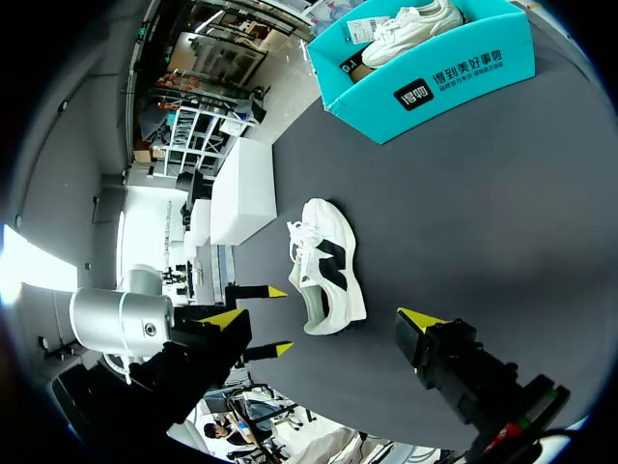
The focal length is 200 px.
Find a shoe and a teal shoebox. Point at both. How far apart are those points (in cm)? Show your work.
Shoe: at (324, 241), depth ~ 40.1 cm
Teal shoebox: at (423, 86), depth ~ 21.6 cm
Offset in the image plane ~ 27.9 cm
Depth offset = 40.1 - 21.6 = 18.5 cm
Total distance = sqrt(offset in the image plane**2 + depth offset**2) = sqrt(27.9**2 + 18.5**2) = 33.5 cm
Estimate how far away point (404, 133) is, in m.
0.334
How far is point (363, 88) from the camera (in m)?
0.228
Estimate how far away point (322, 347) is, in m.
0.475
